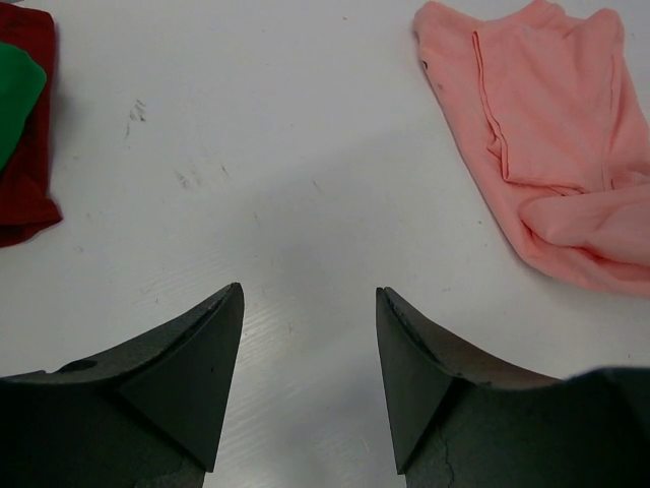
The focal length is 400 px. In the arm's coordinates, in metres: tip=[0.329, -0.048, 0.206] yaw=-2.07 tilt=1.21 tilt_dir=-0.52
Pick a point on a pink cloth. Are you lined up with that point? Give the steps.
Pink cloth: pixel (533, 88)
Where the gripper would land, going straight down: (300, 341)
Error right in the picture ≈ 0.236 m
Error up in the picture ≈ 0.263 m
Picture right, in the arm's axes = (cos(yaw), sin(yaw)) = (cos(-2.07), sin(-2.07)) = (-0.479, -0.878)
Picture up, in the arm's axes = (-sin(yaw), cos(yaw)) = (0.878, -0.479)
Move = error right * picture right + error up * picture up = 0.236 * (-0.479, -0.878) + 0.263 * (0.878, -0.479) = (0.118, -0.333) m
Goal = tip + move = (0.329, -0.048) + (0.118, -0.333) = (0.447, -0.381) m
Distance to move = sqrt(0.118^2 + (-0.333)^2) = 0.353 m
Lined up (within 0.02 m)? 0.353 >= 0.02, so no
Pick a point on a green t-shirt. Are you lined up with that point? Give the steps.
Green t-shirt: pixel (23, 76)
Where the gripper would land, going straight down: (300, 341)
Error right in the picture ≈ -0.229 m
Error up in the picture ≈ 0.194 m
Picture right, in the arm's axes = (cos(yaw), sin(yaw)) = (cos(-2.07), sin(-2.07)) = (-0.479, -0.878)
Picture up, in the arm's axes = (-sin(yaw), cos(yaw)) = (0.878, -0.479)
Move = error right * picture right + error up * picture up = -0.229 * (-0.479, -0.878) + 0.194 * (0.878, -0.479) = (0.280, 0.108) m
Goal = tip + move = (0.329, -0.048) + (0.280, 0.108) = (0.609, 0.060) m
Distance to move = sqrt(0.280^2 + 0.108^2) = 0.300 m
Lined up (within 0.02 m)? 0.300 >= 0.02, so no
